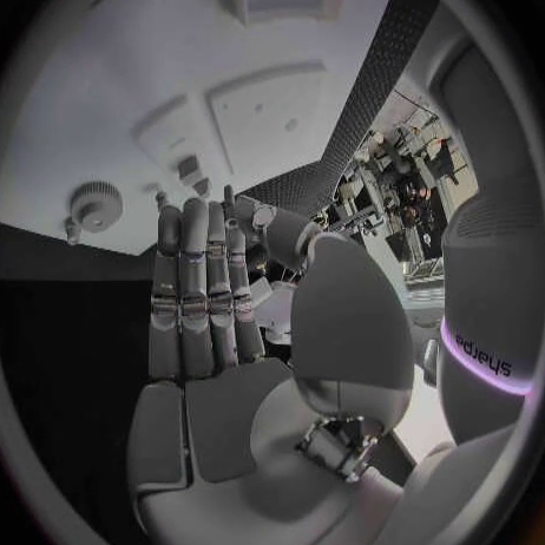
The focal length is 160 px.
the small raised plate at x=182, y=145 camera range:
12 centimeters
the spot at x=127, y=275 depth from viewpoint:
29 centimeters
the spot at x=379, y=232 distance to camera:
271 centimeters
depth to the spot at x=238, y=148:
16 centimeters
distance camera to the spot at x=220, y=150:
15 centimeters
closest to lens, the spot at x=150, y=257 or the spot at x=281, y=137:
The spot at x=281, y=137
3D dist the small raised plate at x=182, y=145 to the spot at x=281, y=137:
12 centimeters
